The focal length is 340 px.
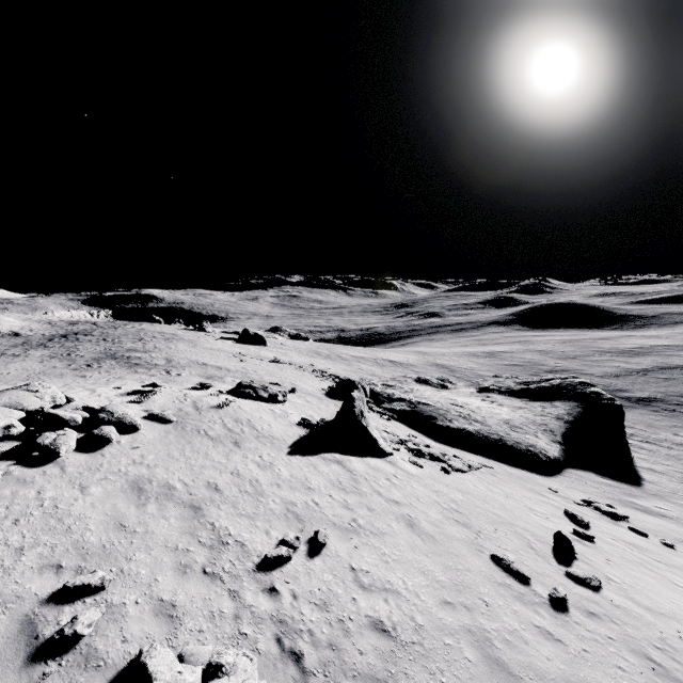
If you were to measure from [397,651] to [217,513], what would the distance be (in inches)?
213

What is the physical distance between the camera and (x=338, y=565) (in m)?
8.70

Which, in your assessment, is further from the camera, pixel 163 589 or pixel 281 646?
pixel 163 589

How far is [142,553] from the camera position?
7.55 m

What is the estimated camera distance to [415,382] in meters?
43.8

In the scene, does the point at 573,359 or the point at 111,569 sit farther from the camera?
the point at 573,359

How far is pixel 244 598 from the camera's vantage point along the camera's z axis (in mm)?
7156

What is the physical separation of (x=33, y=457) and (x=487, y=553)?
13.7 metres

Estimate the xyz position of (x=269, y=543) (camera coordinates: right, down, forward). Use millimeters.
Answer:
(-1862, 5228, 8828)

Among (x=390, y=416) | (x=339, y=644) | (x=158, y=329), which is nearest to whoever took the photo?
(x=339, y=644)

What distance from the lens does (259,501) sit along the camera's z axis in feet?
34.2

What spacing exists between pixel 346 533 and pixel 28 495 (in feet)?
26.4

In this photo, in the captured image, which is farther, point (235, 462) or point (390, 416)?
point (390, 416)

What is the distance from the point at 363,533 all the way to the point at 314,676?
4.29 m

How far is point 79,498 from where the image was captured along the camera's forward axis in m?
8.50

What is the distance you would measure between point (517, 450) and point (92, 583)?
81.0 feet

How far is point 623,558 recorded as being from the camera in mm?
12664

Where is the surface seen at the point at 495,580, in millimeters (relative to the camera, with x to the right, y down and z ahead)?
(4318, 6679, 9562)

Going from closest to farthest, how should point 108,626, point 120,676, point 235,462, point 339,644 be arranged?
point 120,676 → point 108,626 → point 339,644 → point 235,462

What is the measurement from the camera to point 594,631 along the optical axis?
27.9 ft

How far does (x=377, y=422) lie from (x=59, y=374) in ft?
79.9

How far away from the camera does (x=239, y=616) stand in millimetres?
6746

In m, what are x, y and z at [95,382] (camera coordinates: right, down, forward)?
(-16.50, 2.76, 22.91)
